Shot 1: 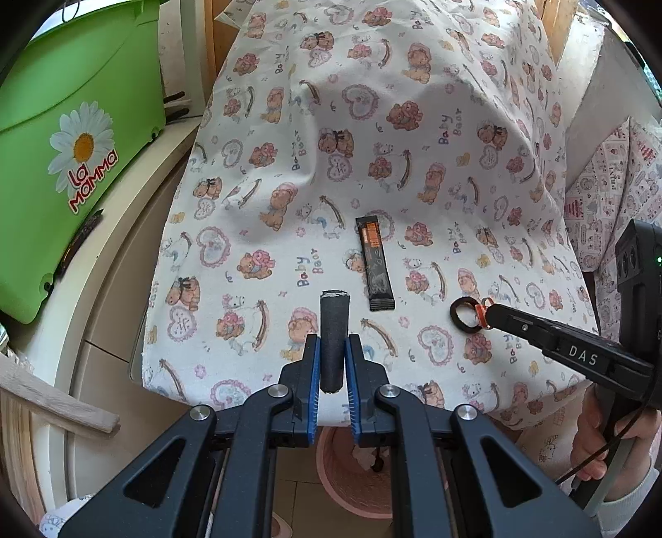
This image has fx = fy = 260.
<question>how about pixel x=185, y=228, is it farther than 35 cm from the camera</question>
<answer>No.</answer>
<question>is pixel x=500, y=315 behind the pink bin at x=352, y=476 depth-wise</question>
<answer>No.</answer>
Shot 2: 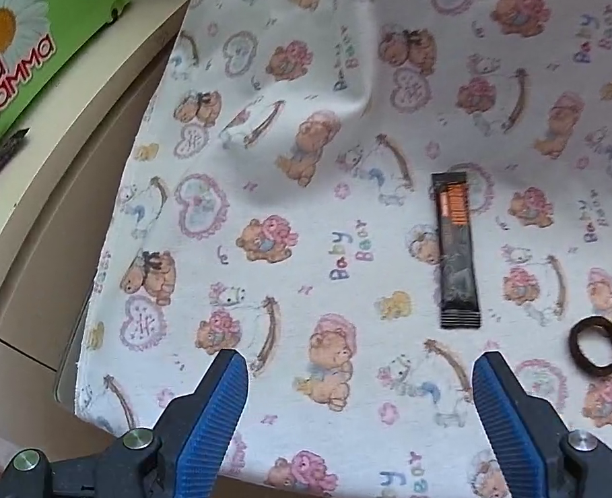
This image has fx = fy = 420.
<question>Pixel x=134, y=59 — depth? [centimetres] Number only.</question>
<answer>32.4</answer>
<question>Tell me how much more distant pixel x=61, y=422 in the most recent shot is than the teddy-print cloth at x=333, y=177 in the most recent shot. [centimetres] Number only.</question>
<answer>6.3</answer>
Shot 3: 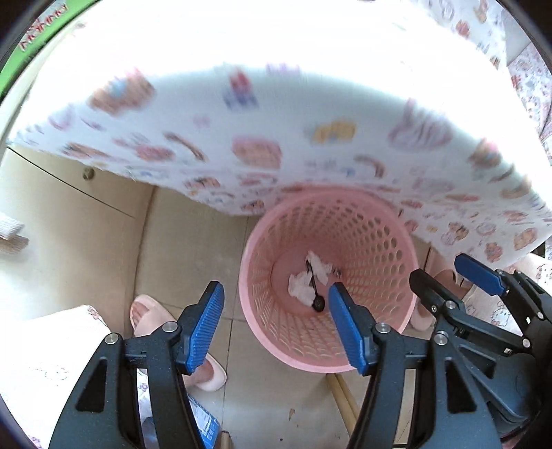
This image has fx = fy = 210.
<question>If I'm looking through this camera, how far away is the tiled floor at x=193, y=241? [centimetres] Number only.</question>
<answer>45.2</answer>
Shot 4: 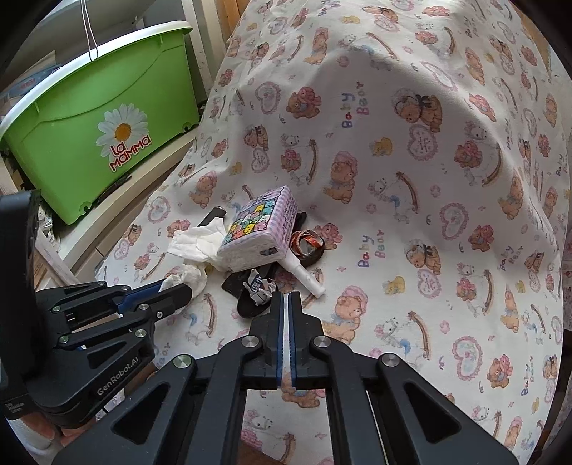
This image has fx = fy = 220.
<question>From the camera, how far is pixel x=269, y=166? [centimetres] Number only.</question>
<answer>22.4</answer>
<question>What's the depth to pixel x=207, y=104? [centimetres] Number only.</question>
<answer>29.9</answer>
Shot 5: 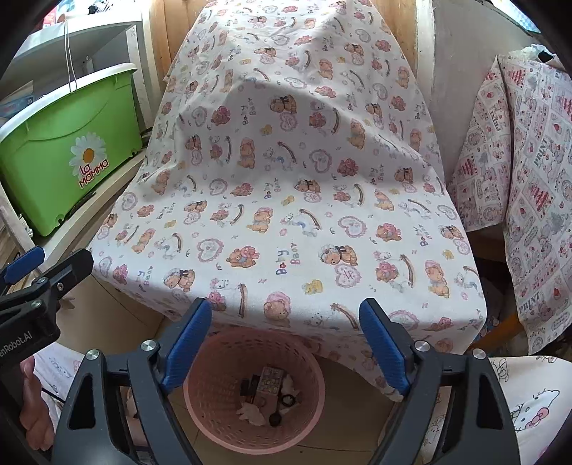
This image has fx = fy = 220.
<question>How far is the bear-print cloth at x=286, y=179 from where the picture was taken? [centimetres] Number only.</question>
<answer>31.6</answer>
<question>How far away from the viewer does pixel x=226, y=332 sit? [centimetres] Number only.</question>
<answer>37.4</answer>
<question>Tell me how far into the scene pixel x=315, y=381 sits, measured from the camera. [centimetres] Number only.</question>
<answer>31.8</answer>
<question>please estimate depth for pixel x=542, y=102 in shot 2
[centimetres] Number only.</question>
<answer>20.8</answer>
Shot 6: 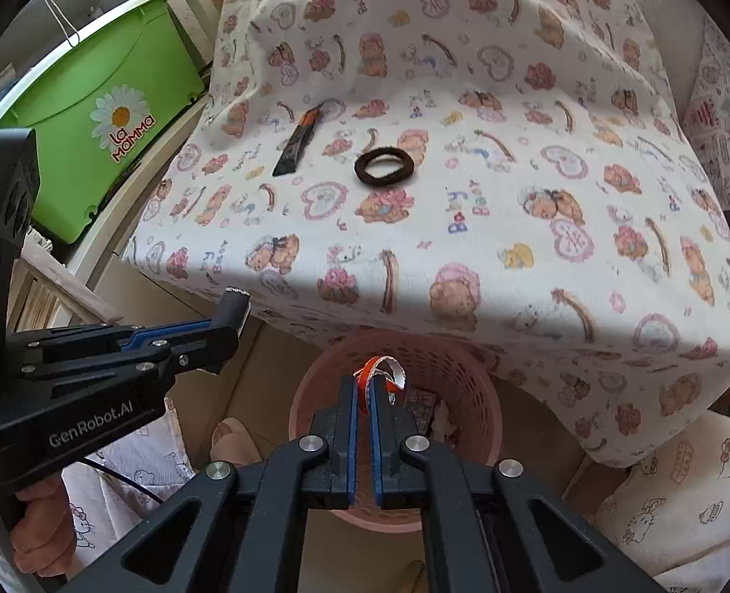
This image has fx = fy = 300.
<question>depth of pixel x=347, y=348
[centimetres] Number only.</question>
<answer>36.8</answer>
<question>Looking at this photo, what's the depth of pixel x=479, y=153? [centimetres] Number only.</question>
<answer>17.2</answer>
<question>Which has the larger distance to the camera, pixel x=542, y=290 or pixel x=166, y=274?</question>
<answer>pixel x=166, y=274</answer>
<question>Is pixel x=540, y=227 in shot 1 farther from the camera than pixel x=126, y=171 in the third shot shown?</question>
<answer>Yes.</answer>
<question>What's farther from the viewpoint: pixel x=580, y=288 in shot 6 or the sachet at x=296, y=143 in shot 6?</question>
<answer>sachet at x=296, y=143 in shot 6</answer>
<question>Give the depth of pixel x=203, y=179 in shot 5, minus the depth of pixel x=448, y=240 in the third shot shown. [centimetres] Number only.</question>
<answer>8.4</answer>
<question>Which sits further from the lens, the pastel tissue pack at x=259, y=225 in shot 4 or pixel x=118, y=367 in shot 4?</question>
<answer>pastel tissue pack at x=259, y=225 in shot 4</answer>
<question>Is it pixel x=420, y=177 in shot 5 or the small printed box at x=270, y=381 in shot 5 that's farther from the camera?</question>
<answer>small printed box at x=270, y=381 in shot 5</answer>
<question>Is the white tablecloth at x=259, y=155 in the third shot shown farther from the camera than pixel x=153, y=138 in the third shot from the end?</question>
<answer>No.</answer>
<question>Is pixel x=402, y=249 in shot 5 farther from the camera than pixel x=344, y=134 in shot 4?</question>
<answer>Yes.</answer>
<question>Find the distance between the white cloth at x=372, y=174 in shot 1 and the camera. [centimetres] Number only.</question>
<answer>23.9</answer>
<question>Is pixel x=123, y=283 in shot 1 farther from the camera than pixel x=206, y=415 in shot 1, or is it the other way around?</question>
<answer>pixel x=123, y=283 in shot 1</answer>
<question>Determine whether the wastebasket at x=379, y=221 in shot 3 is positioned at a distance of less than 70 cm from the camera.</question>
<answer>Yes.</answer>
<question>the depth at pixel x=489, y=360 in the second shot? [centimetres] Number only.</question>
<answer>9.9</answer>
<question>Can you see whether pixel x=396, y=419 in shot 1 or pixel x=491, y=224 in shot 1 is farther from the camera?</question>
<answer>pixel x=491, y=224 in shot 1</answer>
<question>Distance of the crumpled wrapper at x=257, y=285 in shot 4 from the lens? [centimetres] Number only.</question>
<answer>16.4</answer>
